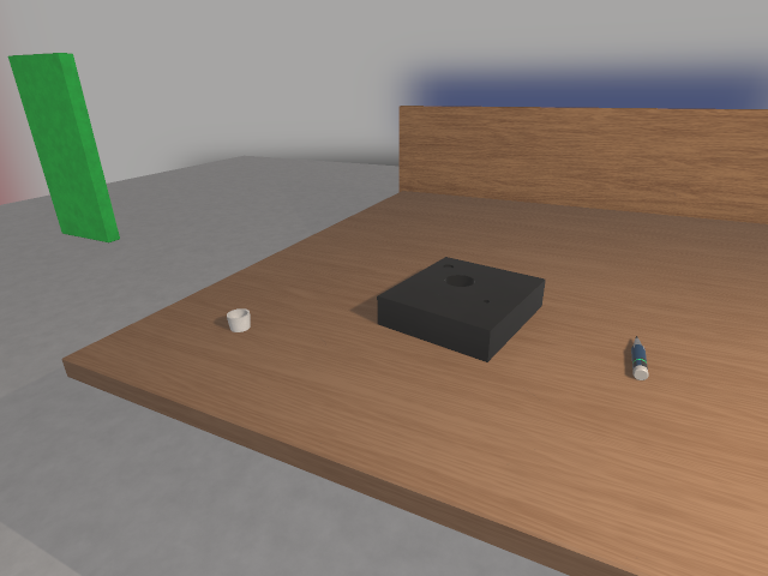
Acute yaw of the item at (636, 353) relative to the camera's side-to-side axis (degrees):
66
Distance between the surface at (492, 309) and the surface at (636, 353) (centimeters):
17
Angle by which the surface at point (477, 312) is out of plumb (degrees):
90
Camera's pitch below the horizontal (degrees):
24
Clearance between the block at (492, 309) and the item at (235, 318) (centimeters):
17
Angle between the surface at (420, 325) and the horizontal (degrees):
90
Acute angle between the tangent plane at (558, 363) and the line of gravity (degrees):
90
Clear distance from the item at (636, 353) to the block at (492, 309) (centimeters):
13
